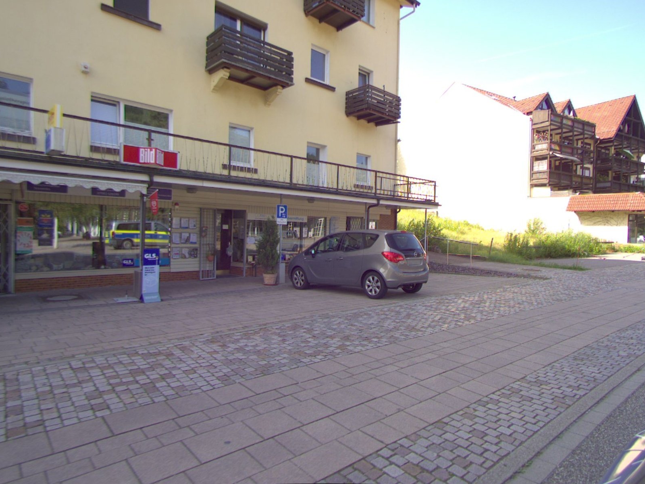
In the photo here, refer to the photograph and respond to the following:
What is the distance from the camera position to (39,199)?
9930mm

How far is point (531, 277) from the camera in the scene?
1378cm

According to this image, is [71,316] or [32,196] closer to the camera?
[71,316]

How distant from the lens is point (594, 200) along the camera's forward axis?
35.2 m

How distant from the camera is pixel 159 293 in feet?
33.7

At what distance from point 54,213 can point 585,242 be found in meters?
29.7

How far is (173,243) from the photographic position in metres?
12.2

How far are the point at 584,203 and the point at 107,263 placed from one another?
38379 mm

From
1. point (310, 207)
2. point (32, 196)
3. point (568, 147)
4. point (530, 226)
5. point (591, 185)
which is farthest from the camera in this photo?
point (591, 185)

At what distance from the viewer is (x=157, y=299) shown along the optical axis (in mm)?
9424

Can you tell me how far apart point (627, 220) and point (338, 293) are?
35170 millimetres

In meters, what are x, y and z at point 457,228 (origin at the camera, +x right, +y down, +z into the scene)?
(11.95, -1.20, 35.31)

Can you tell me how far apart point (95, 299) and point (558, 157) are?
45.3m

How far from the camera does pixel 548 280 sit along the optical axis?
13007 mm

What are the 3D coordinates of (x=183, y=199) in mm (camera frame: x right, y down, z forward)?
(-4101, -1220, 11853)

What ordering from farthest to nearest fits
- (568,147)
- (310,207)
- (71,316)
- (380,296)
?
(568,147)
(310,207)
(380,296)
(71,316)

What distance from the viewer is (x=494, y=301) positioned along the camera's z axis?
8.88 meters

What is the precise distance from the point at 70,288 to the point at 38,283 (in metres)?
0.69

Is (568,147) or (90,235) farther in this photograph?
(568,147)

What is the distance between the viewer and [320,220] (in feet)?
54.9

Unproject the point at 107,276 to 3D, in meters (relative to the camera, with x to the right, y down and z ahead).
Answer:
(-5.89, 0.90, 11.01)

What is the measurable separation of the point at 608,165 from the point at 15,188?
54355 mm
